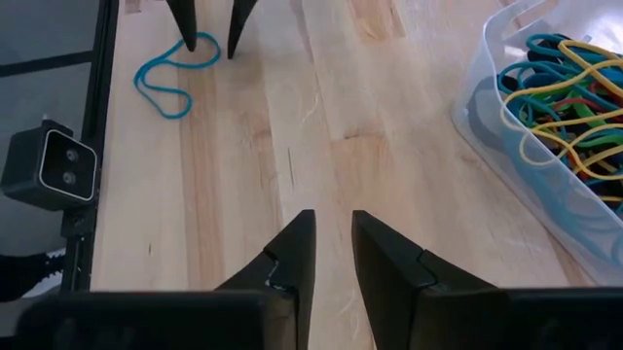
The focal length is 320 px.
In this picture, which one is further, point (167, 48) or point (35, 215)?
point (35, 215)

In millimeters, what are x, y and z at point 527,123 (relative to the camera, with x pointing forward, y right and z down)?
(207, 143, -32)

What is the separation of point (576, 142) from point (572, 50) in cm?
8.1

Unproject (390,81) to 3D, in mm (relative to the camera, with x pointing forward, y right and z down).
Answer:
(270, 69, -78)

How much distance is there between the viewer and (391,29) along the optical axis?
291 millimetres

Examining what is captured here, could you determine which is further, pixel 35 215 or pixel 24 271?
pixel 35 215

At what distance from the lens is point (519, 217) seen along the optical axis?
220 mm

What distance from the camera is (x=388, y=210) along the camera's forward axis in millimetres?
227

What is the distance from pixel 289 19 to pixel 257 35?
1.38 inches

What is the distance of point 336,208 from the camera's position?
0.230m

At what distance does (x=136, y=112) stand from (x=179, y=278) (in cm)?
14.9

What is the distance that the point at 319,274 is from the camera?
0.700ft

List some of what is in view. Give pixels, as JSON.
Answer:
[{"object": "band", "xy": [144, 74]}, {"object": "bin", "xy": [545, 146]}]

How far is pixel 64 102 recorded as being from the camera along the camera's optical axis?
4.273ft

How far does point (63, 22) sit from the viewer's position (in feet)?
4.871

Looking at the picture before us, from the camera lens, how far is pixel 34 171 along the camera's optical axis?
0.195m

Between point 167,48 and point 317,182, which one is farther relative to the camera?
point 167,48

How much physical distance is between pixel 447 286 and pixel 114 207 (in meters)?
0.251
